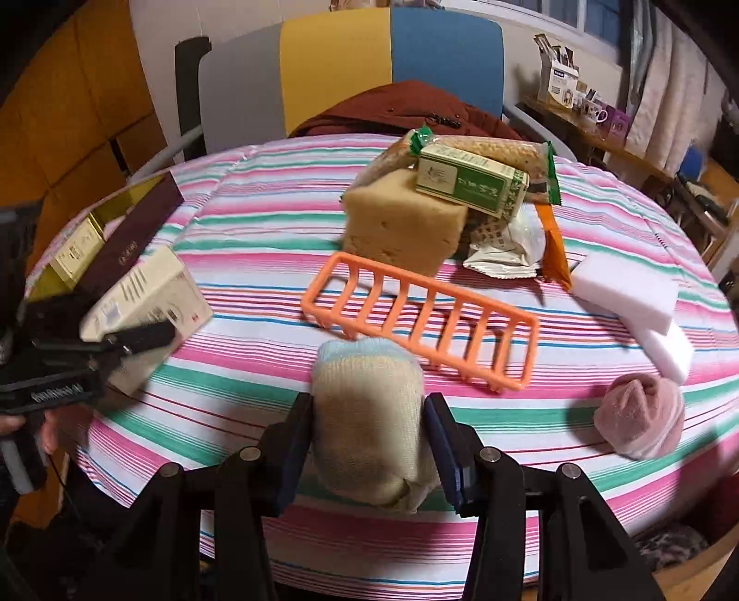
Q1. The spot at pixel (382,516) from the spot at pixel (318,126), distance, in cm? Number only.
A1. 54.8

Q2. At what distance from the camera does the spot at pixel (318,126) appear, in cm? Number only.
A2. 41.6

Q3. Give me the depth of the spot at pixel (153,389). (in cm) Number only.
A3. 15.9

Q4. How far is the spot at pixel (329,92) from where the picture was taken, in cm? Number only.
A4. 70.0

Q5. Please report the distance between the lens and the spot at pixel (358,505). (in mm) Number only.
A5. 122

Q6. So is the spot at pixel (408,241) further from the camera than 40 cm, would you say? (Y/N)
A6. N

